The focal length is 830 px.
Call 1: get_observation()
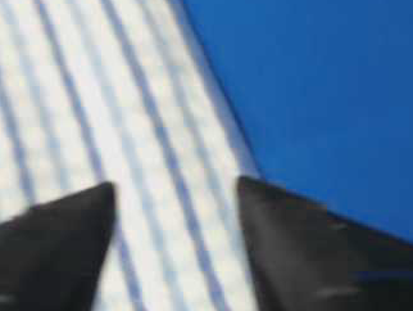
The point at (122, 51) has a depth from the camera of 330 millimetres.
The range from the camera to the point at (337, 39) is 342 millimetres.
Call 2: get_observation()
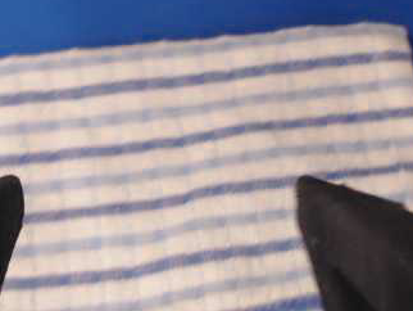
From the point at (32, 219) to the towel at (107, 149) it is 42 millimetres.
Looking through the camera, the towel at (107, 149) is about 343 millimetres away.
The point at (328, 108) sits 368 millimetres from the camera.
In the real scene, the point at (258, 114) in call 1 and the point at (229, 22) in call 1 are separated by 46 millimetres, point to point.
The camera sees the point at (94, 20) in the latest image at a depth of 372 millimetres.
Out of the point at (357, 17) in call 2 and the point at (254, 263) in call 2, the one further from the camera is the point at (357, 17) in call 2.
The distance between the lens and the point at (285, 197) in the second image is 345 millimetres.
